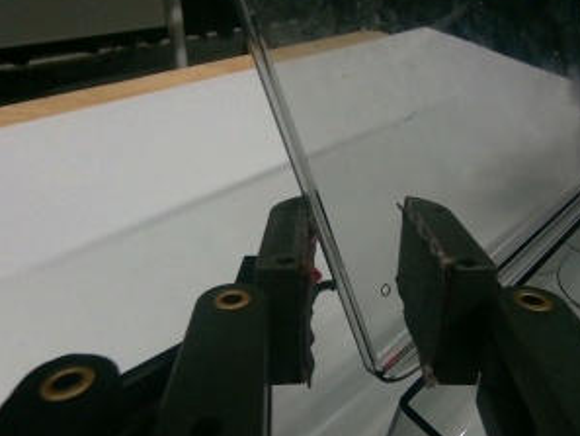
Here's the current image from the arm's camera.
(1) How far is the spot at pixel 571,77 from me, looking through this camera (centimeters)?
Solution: 18.4 cm
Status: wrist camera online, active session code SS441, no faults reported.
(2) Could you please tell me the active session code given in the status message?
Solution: The active session code is SS441.
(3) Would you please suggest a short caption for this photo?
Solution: Dark gripper beside a clear, shiny edge
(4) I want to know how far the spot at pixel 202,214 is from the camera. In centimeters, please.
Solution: 21.8 cm
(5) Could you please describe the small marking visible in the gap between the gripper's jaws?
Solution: It is a small, dark, ring-shaped outline.
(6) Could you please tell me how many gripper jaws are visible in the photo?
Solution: Two jaws
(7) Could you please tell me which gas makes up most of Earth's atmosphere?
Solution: Nitrogen makes up most of Earth's atmosphere.
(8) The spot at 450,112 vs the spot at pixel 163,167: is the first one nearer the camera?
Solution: yes
